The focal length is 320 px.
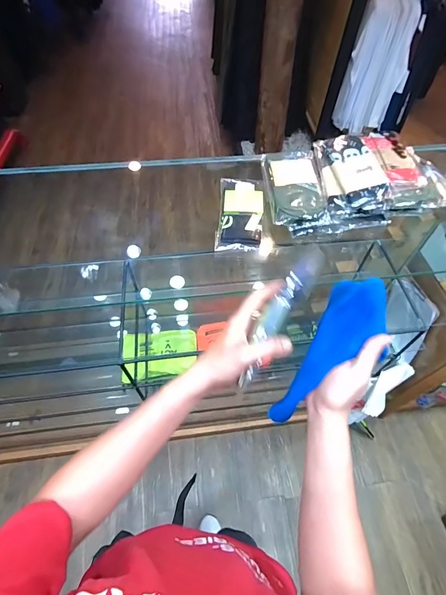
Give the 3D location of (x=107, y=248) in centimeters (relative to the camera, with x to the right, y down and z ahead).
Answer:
(-78.8, -33.5, 219.2)

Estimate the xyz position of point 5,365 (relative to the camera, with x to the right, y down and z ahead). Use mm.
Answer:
(-909, 285, 1347)

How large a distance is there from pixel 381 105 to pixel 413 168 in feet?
6.682

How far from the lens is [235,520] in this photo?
1.321m

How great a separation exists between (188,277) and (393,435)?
4.911 ft

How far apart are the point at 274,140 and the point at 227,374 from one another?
2.458 m

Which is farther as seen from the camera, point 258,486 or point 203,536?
point 258,486

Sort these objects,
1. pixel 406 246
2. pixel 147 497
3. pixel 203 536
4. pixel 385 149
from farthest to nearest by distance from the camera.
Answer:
pixel 147 497
pixel 406 246
pixel 385 149
pixel 203 536

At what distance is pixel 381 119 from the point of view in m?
2.299

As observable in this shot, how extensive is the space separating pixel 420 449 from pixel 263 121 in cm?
228.9

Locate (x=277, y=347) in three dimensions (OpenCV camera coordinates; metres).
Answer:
(0.064, 0.058, 0.375)

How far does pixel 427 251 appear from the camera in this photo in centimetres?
113.0

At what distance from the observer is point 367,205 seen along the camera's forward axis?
24.49 inches

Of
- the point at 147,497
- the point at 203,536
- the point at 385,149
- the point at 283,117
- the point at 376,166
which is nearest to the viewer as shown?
the point at 203,536

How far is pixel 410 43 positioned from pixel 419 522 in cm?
255.2

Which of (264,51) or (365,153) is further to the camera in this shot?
(264,51)

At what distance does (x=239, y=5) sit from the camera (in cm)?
206.8

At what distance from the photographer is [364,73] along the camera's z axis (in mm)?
2062

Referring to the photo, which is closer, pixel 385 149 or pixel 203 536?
pixel 203 536

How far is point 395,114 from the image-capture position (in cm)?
227.6

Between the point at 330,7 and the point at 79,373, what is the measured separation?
271.9cm

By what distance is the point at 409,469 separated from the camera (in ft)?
4.752

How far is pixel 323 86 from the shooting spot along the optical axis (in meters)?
2.334
